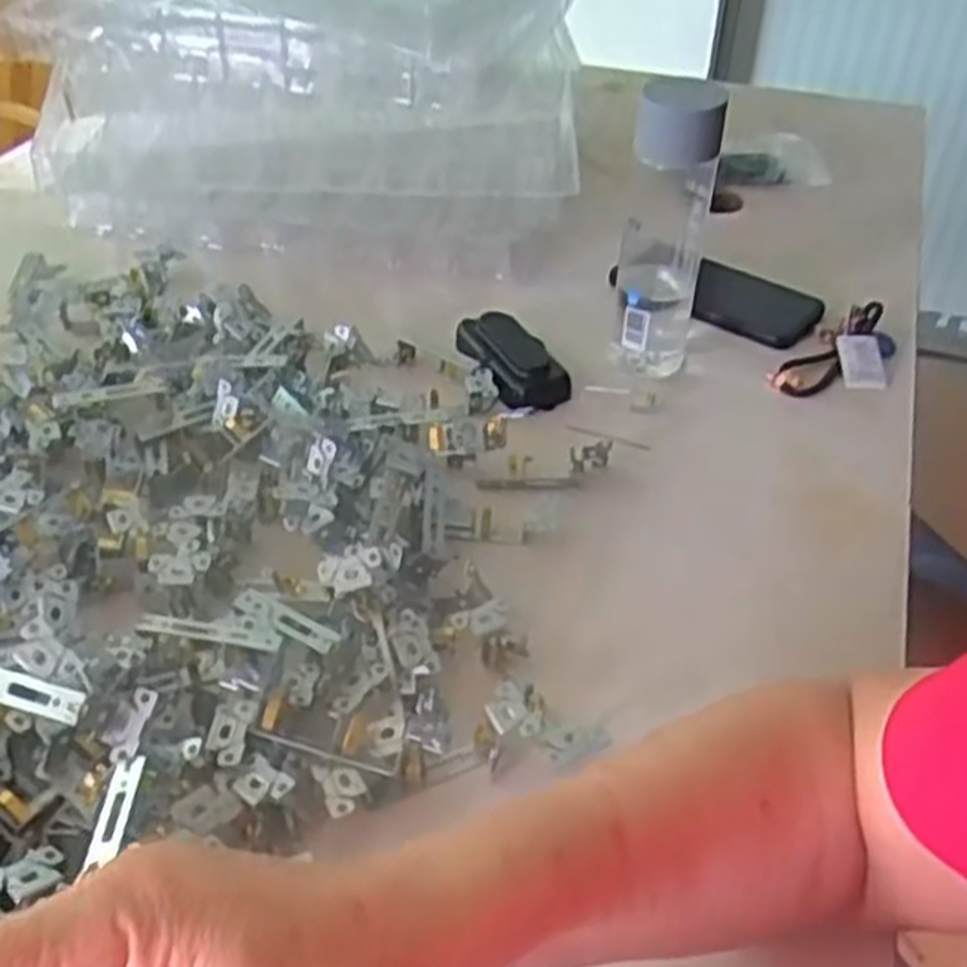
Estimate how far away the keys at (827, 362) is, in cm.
74.6
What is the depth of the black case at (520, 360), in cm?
73.1
